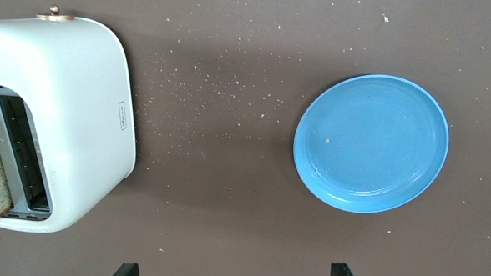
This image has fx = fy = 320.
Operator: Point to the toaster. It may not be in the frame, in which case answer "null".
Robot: (x=69, y=110)
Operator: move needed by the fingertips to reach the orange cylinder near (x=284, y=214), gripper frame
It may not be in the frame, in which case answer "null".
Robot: null
